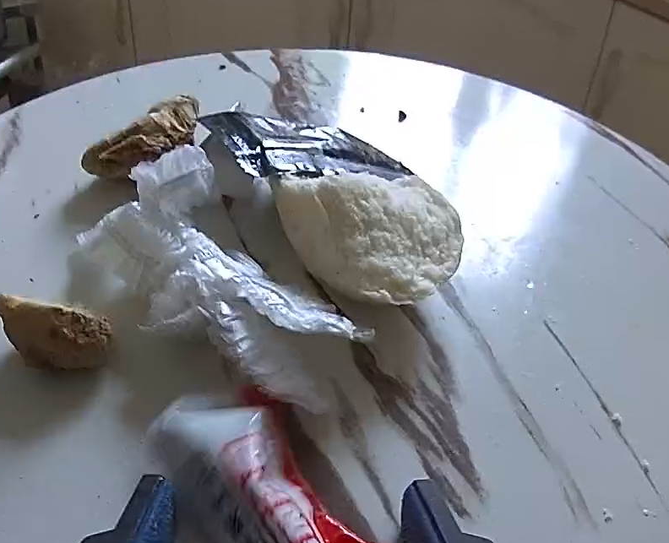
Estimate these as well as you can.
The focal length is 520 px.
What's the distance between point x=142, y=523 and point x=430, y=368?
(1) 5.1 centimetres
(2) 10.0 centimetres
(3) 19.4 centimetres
(2)
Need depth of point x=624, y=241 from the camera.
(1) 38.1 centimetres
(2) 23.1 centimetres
(2)
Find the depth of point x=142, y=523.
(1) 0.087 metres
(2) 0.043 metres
(1)
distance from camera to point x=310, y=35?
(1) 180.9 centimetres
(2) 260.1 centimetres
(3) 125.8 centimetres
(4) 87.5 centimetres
(4)
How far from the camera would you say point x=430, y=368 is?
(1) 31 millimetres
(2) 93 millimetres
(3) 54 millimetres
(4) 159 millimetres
(4)
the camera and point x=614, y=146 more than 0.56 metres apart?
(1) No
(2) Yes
(1)
